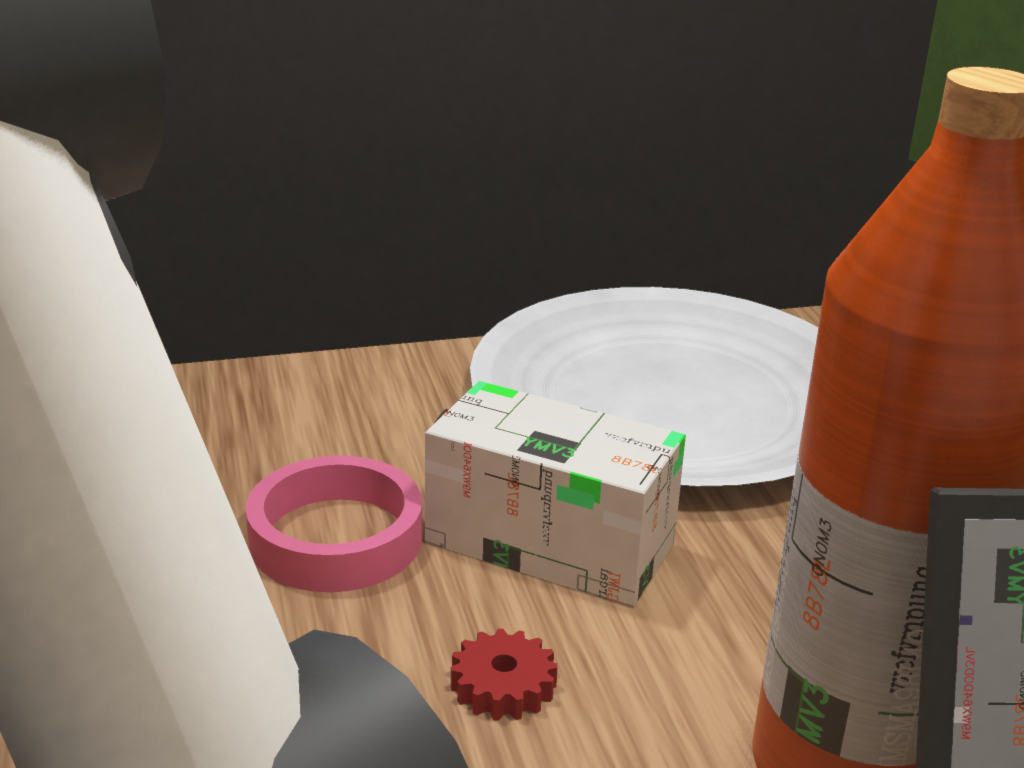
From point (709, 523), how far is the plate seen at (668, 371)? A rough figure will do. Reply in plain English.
The distance separating point (709, 523) and the plate seen at (668, 371) is roughly 173 millimeters.

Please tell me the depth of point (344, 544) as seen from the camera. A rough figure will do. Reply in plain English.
The depth of point (344, 544) is 688 millimeters.

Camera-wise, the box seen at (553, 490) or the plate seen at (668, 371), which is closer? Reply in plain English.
When the box seen at (553, 490) and the plate seen at (668, 371) are compared by distance to the camera, the closer is the box.

